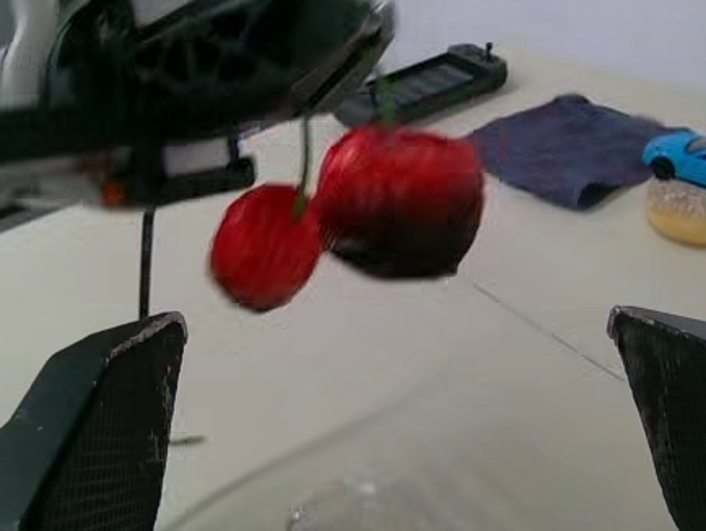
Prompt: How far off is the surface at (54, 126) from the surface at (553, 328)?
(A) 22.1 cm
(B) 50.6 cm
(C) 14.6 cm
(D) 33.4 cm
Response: (D) 33.4 cm

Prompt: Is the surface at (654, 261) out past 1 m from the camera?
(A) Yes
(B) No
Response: (B) No

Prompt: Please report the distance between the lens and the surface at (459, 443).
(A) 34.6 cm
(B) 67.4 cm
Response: (A) 34.6 cm

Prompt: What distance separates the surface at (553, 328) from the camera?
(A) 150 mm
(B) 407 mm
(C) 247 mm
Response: (B) 407 mm

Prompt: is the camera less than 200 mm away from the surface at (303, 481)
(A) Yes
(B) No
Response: (B) No

